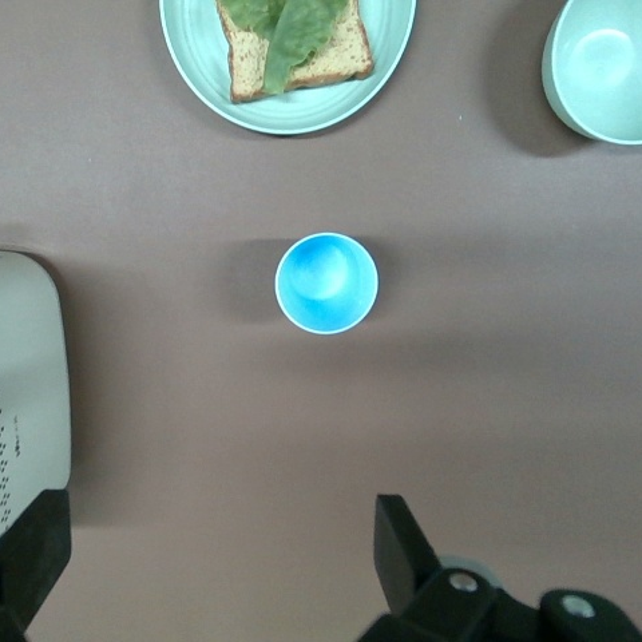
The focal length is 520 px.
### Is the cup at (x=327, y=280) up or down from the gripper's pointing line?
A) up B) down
A

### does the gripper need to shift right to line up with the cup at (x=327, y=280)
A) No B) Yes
B

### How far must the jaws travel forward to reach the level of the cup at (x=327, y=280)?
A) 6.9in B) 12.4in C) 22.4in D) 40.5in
B

